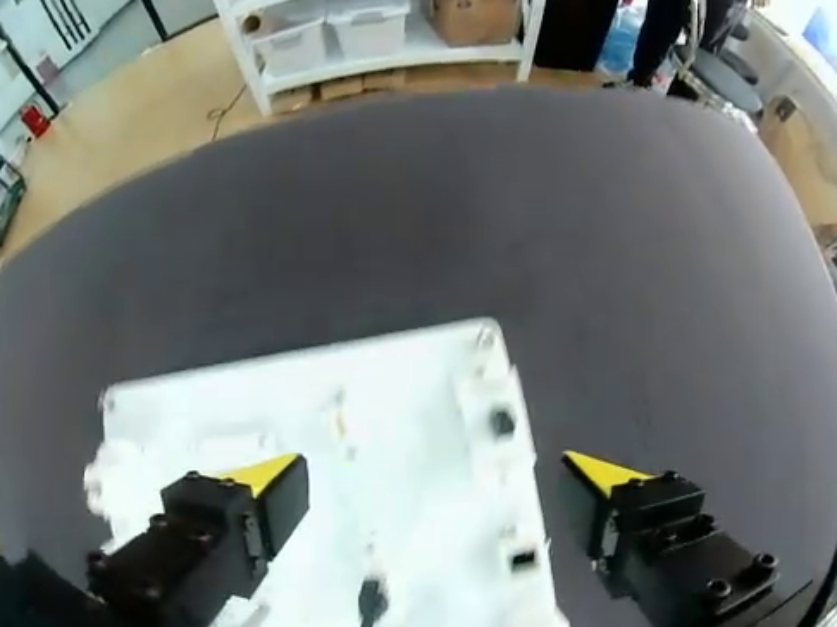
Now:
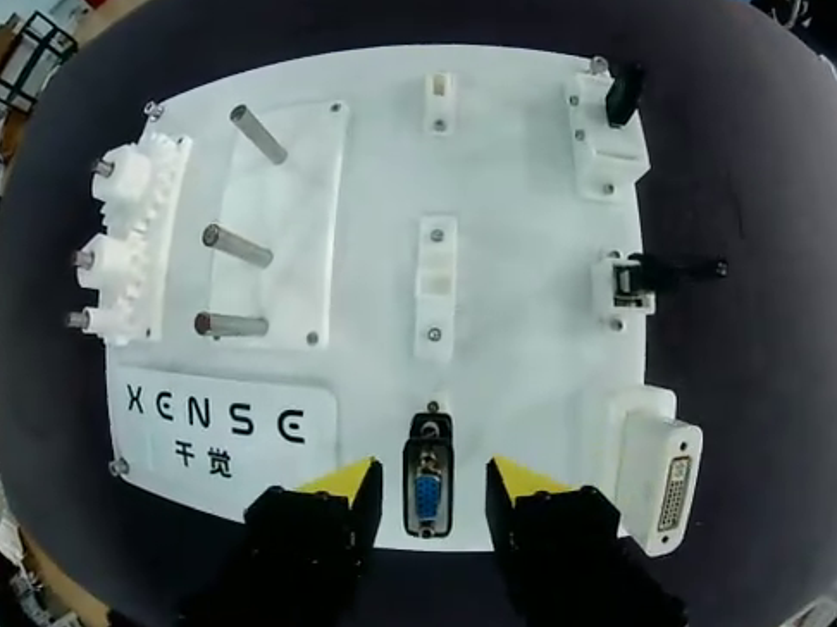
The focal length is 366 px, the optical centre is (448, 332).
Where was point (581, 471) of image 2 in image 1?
out of view
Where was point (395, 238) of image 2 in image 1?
[342, 548]
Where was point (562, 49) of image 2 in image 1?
[450, 310]
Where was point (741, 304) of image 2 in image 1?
hidden
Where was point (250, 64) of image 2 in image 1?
[178, 358]
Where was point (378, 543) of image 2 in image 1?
out of view
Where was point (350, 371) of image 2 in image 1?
out of view
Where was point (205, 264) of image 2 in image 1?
hidden
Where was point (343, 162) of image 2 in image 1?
hidden
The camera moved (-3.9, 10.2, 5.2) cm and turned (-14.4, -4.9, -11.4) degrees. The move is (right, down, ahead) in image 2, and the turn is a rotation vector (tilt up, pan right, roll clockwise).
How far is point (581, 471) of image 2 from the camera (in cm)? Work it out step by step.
Same point in image 1: out of view, so can't triangulate
Estimated depth ≈ 14.7 cm
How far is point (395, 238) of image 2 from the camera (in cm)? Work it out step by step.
Same point in image 1: (342, 548)
Lens distortion: too large to triangulate
Estimated depth ≈ 15.0 cm
